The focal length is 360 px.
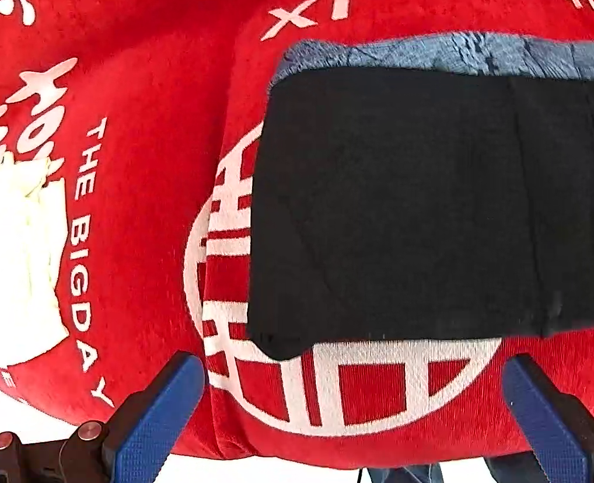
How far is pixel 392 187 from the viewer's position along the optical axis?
181 mm

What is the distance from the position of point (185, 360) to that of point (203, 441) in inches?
10.04

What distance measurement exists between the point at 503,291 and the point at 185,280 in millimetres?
259

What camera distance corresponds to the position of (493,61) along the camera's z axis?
0.179 meters

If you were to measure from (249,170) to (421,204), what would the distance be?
174 mm

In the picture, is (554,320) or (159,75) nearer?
(554,320)

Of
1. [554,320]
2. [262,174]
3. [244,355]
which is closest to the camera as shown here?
[554,320]

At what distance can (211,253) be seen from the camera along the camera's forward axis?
1.009 feet

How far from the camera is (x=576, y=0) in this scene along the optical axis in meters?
0.227

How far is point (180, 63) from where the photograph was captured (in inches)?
14.37

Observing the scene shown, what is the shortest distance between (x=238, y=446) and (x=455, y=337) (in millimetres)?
241

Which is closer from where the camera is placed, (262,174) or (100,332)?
(262,174)

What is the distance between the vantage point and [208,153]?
341 millimetres

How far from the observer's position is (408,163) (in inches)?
7.14

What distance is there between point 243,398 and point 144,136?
0.274 m

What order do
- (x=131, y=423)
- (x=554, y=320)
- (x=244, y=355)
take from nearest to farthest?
1. (x=131, y=423)
2. (x=554, y=320)
3. (x=244, y=355)

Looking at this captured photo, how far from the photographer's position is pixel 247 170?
1.016 feet

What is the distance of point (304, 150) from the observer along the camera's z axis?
0.642 ft

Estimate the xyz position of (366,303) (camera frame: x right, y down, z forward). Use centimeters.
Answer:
(3.4, 3.1, 17.5)

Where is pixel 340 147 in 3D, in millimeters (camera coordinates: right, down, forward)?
(23, -51, 191)

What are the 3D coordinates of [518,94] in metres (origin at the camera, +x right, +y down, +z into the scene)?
(0.127, -0.089, 0.171)

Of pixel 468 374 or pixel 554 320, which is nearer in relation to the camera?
pixel 554 320

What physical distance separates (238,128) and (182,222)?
10.2 centimetres
